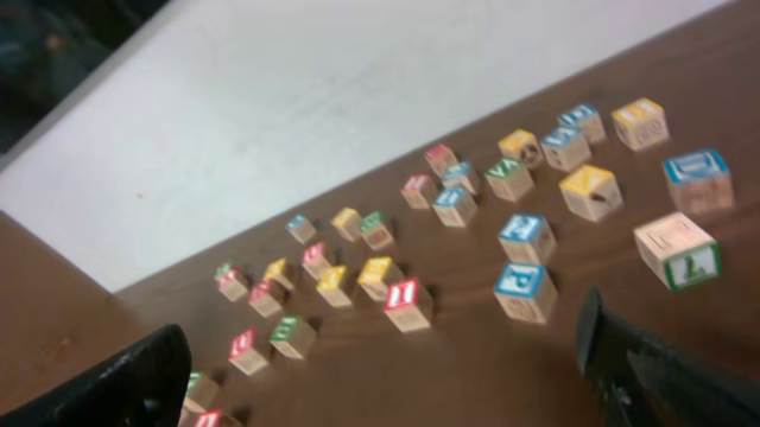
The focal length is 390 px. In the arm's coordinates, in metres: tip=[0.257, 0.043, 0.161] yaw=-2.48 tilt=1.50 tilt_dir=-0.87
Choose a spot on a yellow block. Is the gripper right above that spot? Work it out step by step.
Yellow block: pixel (589, 177)
Going straight down, the gripper lands: below the picture
Gap right in the picture ≈ 0.121 m
Gap up in the picture ≈ 0.222 m
Picture right, in the arm's axes = (cos(yaw), sin(yaw)) = (cos(-2.48), sin(-2.48)) = (-0.789, -0.614)
Picture up, in the arm's axes = (-sin(yaw), cos(yaw)) = (0.614, -0.789)
Move = gap right × picture right + gap up × picture up = 0.121 × (-0.789, -0.614) + 0.222 × (0.614, -0.789) = (0.041, -0.249) m
New position = tip + move = (0.257, 0.043) + (0.041, -0.249) = (0.298, -0.206) m
Length of the move = √(0.041² + (-0.249)²) = 0.252 m
Lined up (within 0.02 m)? 0.252 ≥ 0.02, so no
